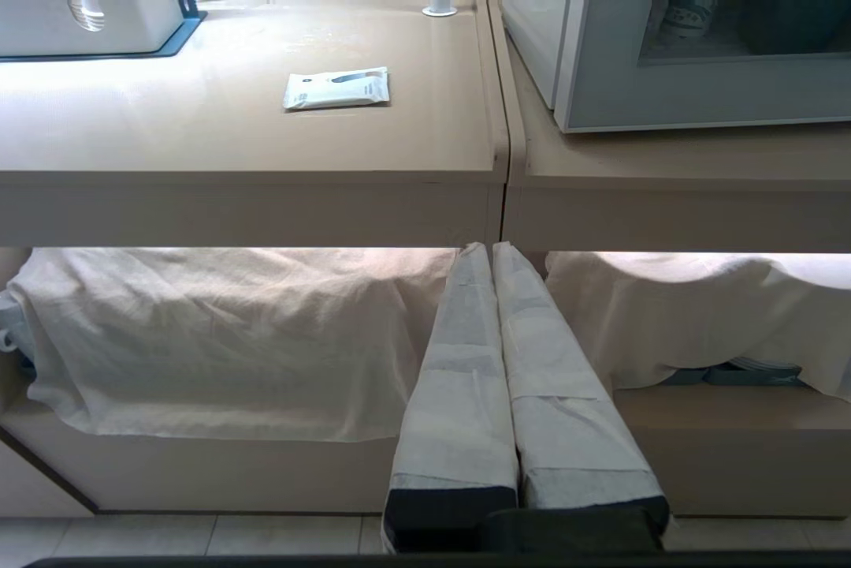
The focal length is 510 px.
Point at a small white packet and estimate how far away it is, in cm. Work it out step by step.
Pixel: (336, 87)
Opposite edges: (284, 93), (388, 85)
Size in the image = √((388 - 284)² + (93 - 85)²) = 104 px
Actual size ≈ 12.4 cm
Depth = focal length · actual size / size in the image = 510 · 12.4 / 104 = 60.8 cm
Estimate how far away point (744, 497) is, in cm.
104.5
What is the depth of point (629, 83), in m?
0.494
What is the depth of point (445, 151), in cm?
52.1
